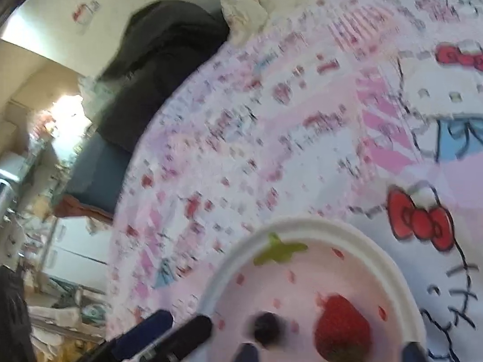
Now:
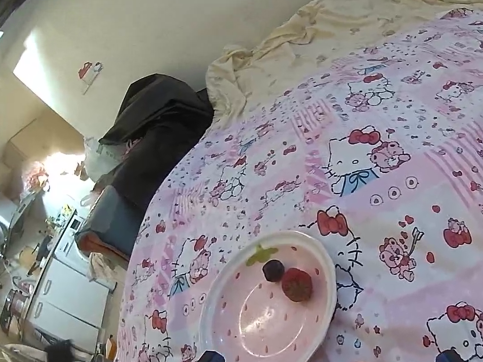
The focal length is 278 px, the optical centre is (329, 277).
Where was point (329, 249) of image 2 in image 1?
[409, 272]
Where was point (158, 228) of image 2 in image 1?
[145, 181]
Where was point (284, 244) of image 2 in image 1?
[320, 240]
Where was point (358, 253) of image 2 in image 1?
[469, 298]
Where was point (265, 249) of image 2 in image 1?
[285, 244]
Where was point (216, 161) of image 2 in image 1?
[223, 85]
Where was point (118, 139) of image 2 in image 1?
[117, 73]
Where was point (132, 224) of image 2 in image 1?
[120, 174]
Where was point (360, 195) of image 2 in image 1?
[477, 170]
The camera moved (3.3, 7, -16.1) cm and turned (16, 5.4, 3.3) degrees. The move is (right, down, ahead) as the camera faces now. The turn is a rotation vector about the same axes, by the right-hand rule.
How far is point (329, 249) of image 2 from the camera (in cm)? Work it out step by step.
Match in image 1: (409, 272)
Lens distortion: small
With the camera's turn undone = (409, 272) rotated by (-16, -5.4, -3.3) degrees = (385, 347)
Shift in y = 347 − 249 = 98 px
Pixels from centre = 347 − 277 = 70 px
Depth = (focal length × move down − pixels from centre × move ahead) ÷ shift = (278 × 7 − 70 × (-16.1)) ÷ 98 = (1946 − (-1127)) ÷ 98 = 3073 ÷ 98 = 31.4 cm
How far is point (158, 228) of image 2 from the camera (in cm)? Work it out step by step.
Match in image 1: (145, 181)
Lens distortion: too large to triangulate
Estimated depth ≈ 51.9 cm
